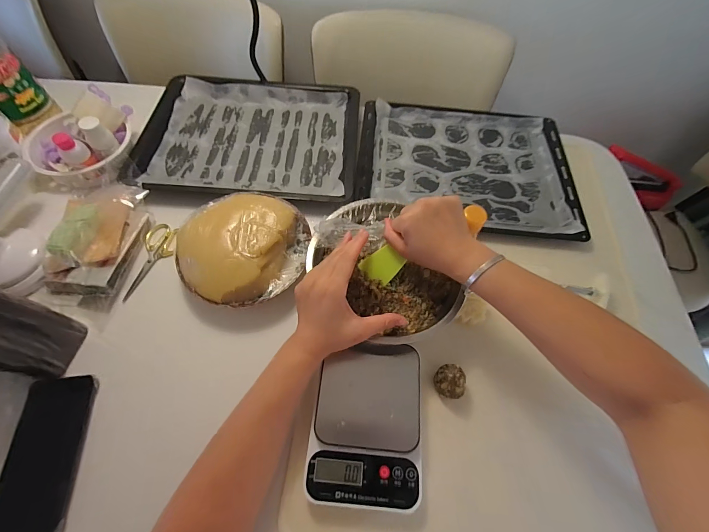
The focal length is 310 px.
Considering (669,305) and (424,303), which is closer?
(424,303)

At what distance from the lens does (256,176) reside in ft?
1.84

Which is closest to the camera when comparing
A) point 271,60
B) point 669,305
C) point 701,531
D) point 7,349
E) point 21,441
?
point 701,531

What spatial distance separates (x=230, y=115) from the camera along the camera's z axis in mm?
631

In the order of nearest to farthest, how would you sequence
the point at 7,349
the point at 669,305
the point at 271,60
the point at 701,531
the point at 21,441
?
the point at 701,531 < the point at 7,349 < the point at 21,441 < the point at 669,305 < the point at 271,60

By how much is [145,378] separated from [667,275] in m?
0.82

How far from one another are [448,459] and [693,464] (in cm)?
23.1

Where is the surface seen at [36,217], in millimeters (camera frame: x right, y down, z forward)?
(-493, -75, 483)

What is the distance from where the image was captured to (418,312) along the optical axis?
0.41 m

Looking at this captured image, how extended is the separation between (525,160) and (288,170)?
1.508ft

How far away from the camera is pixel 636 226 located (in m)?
0.54

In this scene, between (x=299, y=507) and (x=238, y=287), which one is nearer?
(x=299, y=507)

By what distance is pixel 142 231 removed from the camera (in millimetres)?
483

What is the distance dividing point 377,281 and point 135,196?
378 mm

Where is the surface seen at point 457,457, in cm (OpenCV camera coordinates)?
(12.6, 23.4, 38.2)

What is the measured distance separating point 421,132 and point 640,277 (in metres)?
0.46

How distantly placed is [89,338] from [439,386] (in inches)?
18.58

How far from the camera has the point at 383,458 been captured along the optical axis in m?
0.36

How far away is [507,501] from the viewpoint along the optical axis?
0.37 metres

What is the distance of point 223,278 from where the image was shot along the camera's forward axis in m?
0.42

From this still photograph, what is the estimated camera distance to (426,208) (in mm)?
366

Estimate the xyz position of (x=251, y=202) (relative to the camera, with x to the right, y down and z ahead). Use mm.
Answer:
(-155, -95, 468)

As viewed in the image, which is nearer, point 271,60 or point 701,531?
point 701,531
